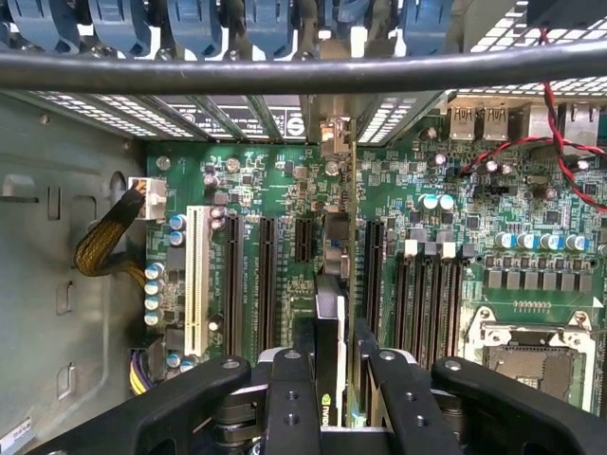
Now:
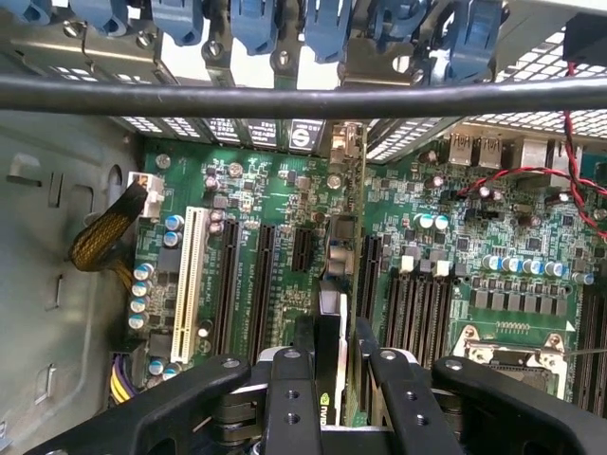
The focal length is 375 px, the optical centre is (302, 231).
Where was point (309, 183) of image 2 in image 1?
[307, 172]
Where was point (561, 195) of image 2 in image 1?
[580, 163]
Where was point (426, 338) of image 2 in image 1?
[438, 322]
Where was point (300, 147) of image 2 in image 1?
[295, 136]
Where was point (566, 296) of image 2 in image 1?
[592, 270]
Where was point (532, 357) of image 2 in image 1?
[555, 337]
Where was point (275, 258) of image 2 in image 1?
[279, 249]
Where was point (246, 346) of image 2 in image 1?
[256, 337]
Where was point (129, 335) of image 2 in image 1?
[147, 330]
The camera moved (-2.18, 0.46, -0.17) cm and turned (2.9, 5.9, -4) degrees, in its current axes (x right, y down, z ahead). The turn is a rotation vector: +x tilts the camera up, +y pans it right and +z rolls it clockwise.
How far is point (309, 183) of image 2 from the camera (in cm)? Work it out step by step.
Same point in image 1: (307, 172)
Lens distortion: small
Without the rotation = (307, 172) rotated by (-2.9, -5.9, 4) degrees = (272, 190)
Parallax in x = 272 - 309 = -37 px
Pixels from centre = 272 - 302 = -30 px
Depth = (focal length * move right - pixels from centre * move ahead) / parallax = (375 * (-2.18) - (-30) * (-0.17)) / (-37) = (-817.5 - 5.1) / (-37) = -822.6 / (-37) = 22.2 cm
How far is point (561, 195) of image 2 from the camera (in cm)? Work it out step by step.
Same point in image 1: (580, 163)
Lens distortion: small
Without the rotation = (580, 163) rotated by (-2.9, -5.9, 4) degrees = (526, 203)
Parallax in x = 526 - 561 = -35 px
Pixels from centre = 526 - 302 = 224 px
Depth = (focal length * move right - pixels from centre * move ahead) / parallax = (375 * (-2.18) - 224 * (-0.17)) / (-35) = (-817.5 - (-38.08)) / (-35) = -779.42 / (-35) = 22.3 cm
